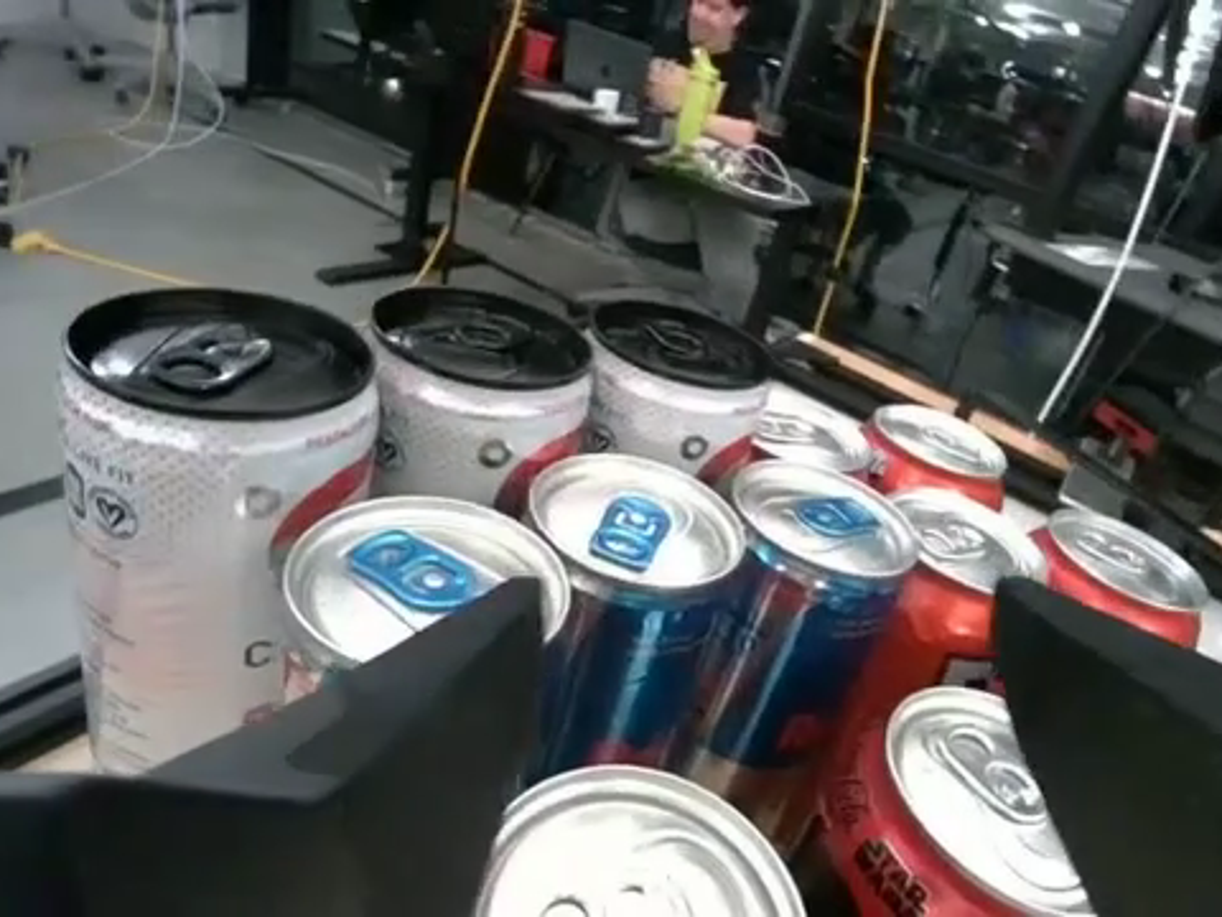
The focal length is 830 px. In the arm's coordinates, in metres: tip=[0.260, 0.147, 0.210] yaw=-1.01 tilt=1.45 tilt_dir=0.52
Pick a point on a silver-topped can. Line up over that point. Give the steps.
Silver-topped can: pixel (627, 854)
Going straight down, the gripper lands at: (654, 871)
Error right in the image ≈ -0.005 m
Error up in the image ≈ 0.002 m
Image right, in the arm's axes = (cos(yaw), sin(yaw)) = (cos(-1.01), sin(-1.01)) = (0.532, -0.847)
Image up, in the arm's axes = (-sin(yaw), cos(yaw)) = (0.847, 0.532)
Move = error right × image right + error up × image up = -0.005 × (0.532, -0.847) + 0.002 × (0.847, 0.532) = (-0.001, 0.005) m
Goal = tip + move = (0.260, 0.147) + (-0.001, 0.005) = (0.259, 0.152) m
Distance to move = √((-0.001)² + 0.005²) = 0.005 m
Lined up before the move (within 0.02 m)? 0.005 < 0.02, so yes
